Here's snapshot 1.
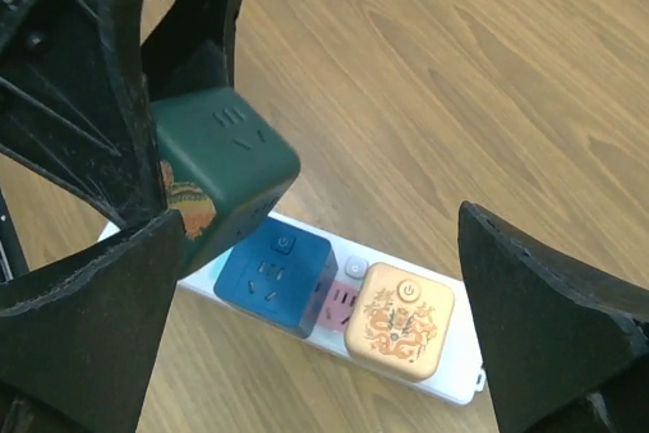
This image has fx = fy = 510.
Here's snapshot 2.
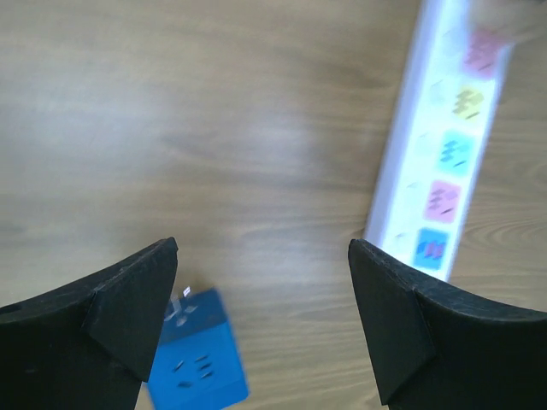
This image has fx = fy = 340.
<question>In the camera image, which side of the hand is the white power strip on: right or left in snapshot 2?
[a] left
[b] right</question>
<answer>b</answer>
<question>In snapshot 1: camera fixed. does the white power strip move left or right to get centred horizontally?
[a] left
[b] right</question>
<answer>a</answer>
